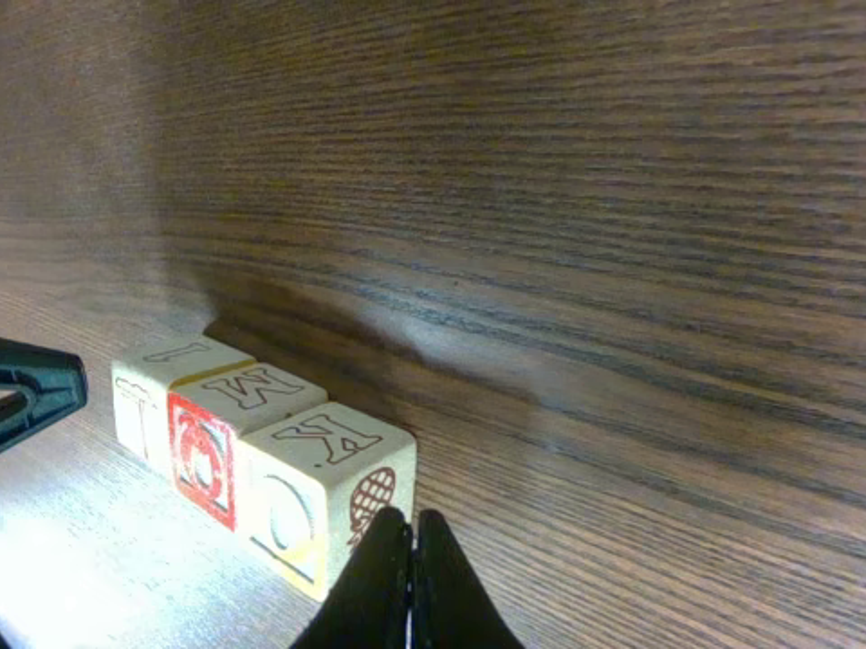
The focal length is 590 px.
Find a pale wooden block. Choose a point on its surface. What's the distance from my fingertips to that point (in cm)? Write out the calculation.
Where the fingertips would meet: pixel (404, 537), depth ≈ 9.5 cm
Pale wooden block: pixel (329, 460), depth ≈ 12.6 cm
Forward = object depth - fingertip depth = 12.6 - 9.5 = 3.1 cm
Right of the fingertips ≈ -1.6 cm
Down from the fingertips ≈ -0.5 cm
Straight-line distance = √(forward² + right² + down²) = √(3.1² + (-1.6)² + (-0.5)²) = 3.5 cm
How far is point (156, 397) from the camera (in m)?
0.155
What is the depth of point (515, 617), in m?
0.132
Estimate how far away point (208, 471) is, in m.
0.144
